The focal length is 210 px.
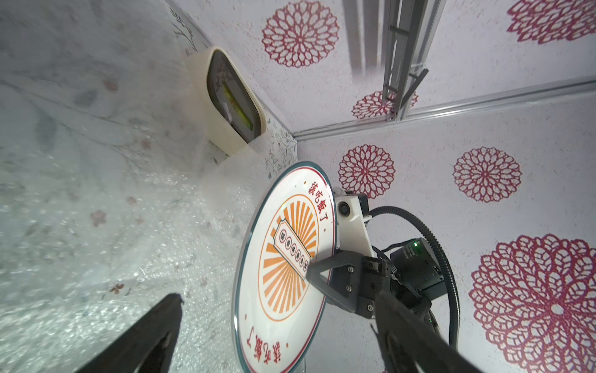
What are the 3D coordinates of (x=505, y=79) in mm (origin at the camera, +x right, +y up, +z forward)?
(619, 274, 580)

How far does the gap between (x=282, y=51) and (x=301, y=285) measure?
461mm

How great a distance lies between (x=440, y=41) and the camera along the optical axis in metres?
0.46

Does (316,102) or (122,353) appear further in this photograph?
(316,102)

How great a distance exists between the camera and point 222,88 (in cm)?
34.4

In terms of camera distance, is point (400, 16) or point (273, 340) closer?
point (273, 340)

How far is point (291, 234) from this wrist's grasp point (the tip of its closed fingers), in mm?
100

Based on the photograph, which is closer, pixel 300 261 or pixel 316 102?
pixel 300 261

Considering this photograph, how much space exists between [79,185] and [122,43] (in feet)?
0.57

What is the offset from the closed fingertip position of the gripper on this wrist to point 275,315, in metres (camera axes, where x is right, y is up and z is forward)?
(-0.008, -0.057, 0.088)

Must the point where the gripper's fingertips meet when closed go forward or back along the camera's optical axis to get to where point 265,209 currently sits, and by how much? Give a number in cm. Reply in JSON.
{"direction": "forward", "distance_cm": 5.6}

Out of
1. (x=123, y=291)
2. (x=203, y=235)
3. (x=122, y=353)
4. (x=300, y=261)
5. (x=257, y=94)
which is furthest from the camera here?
(x=257, y=94)

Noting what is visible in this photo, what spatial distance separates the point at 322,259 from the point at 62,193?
0.27m

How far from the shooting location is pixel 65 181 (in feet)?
0.66

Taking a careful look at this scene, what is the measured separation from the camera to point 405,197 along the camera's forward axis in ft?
2.50

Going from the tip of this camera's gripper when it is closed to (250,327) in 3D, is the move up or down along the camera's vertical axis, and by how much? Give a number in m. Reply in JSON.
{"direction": "down", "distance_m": 0.045}

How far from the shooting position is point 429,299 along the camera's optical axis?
27.2 cm

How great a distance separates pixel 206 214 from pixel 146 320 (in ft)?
0.99

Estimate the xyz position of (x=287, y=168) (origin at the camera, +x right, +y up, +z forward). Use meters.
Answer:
(0.003, 0.012, 0.168)

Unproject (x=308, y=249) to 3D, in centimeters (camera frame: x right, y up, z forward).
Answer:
(2.7, -6.6, 22.6)

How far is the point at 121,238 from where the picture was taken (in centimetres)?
24.2

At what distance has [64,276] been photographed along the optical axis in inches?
7.69

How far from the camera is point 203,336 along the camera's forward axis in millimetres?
341

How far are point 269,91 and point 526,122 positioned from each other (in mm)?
796

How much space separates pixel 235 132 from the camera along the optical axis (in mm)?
365

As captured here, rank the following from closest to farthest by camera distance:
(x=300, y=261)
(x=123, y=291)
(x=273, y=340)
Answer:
(x=273, y=340)
(x=300, y=261)
(x=123, y=291)

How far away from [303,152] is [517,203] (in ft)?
2.38
